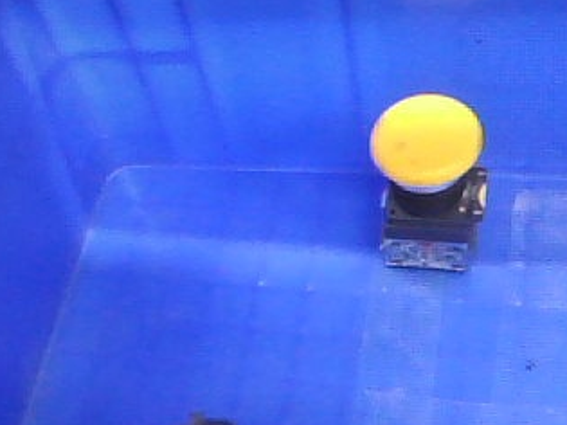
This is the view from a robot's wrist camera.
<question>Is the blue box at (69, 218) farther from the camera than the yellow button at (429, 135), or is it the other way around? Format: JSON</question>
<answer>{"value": "blue box"}</answer>
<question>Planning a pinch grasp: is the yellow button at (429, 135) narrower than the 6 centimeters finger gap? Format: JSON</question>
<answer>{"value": true}</answer>
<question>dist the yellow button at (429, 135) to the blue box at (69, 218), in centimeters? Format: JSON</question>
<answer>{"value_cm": 16.7}</answer>
